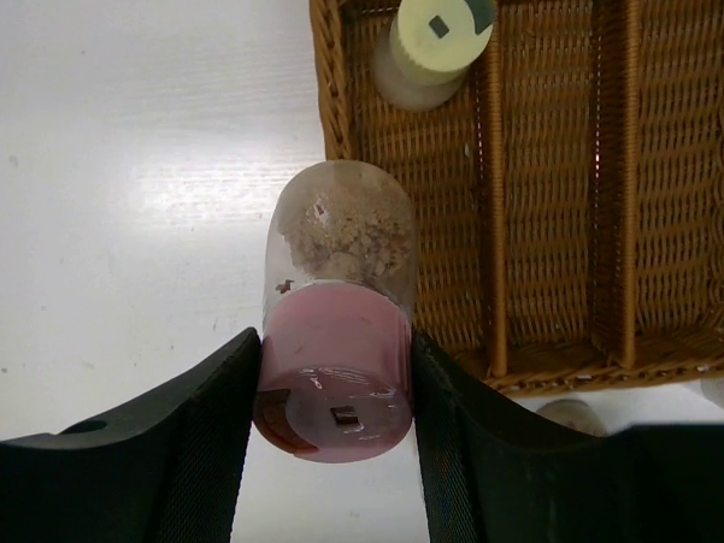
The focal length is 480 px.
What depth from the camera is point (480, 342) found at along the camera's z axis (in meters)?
0.38

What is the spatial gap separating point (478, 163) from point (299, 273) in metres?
0.24

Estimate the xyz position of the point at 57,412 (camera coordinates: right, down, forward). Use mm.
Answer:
(-263, 122, 397)

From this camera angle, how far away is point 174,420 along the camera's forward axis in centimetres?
7.8

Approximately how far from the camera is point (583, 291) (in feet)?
1.21

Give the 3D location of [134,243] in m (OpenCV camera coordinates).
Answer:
(-0.179, -0.022, 0.367)

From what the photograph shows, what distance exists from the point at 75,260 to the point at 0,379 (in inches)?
5.10

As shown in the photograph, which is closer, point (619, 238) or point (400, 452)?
point (619, 238)

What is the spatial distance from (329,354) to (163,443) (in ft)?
0.17

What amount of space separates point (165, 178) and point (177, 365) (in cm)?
15.2

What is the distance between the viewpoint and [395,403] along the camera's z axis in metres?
0.12

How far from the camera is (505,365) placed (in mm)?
327

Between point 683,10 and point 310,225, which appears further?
point 683,10

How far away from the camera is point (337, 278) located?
0.14 meters

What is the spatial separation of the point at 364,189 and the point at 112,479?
12.4 cm

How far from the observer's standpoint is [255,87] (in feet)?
1.13

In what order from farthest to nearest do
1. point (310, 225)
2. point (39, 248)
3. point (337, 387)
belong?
point (39, 248) → point (310, 225) → point (337, 387)

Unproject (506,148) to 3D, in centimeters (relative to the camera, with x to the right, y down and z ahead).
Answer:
(10.5, -9.0, 34.8)

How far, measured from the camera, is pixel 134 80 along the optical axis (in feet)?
1.12

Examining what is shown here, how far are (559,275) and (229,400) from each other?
321 mm

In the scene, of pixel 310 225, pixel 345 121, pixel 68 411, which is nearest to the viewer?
pixel 310 225

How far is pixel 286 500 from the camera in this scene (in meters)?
0.42

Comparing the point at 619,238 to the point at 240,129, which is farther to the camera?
the point at 240,129
